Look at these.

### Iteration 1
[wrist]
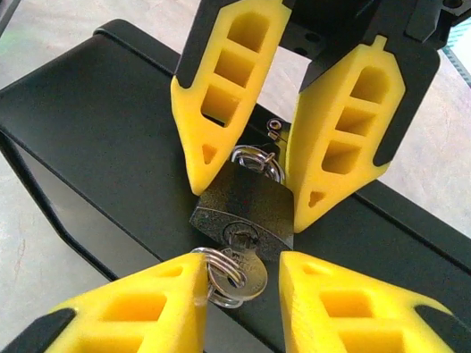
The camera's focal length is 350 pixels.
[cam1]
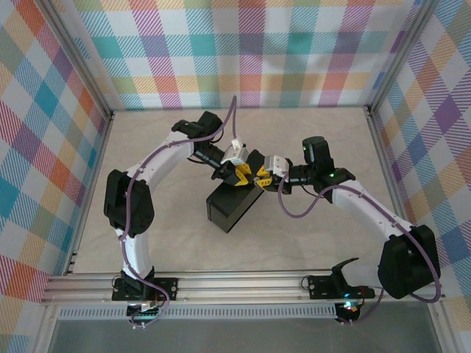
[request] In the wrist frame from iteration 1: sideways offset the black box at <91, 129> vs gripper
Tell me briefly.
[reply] It comes to 6.4 centimeters left.

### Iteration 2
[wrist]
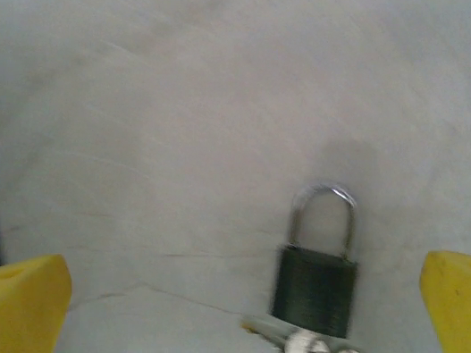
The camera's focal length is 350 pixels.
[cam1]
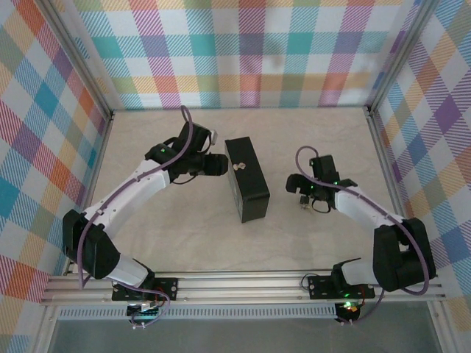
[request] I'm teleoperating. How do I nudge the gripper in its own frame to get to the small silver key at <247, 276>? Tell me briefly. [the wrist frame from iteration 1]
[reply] Roughly 0.1 centimeters right, 0.7 centimeters down and 0.5 centimeters forward.
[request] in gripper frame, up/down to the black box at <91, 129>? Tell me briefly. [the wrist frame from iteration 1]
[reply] Target offset 1.0 centimeters up.
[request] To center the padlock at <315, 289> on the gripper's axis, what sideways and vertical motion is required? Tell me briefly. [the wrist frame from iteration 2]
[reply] Move 2.8 centimeters right and 3.7 centimeters down.
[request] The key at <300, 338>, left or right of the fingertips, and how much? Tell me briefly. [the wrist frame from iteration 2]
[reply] 2.5 centimeters right, more or less.
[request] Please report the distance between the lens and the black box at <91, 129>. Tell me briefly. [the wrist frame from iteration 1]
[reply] 15.0 centimeters or so.
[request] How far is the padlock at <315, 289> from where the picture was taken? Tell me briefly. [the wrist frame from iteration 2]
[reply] 13.3 centimeters, roughly.
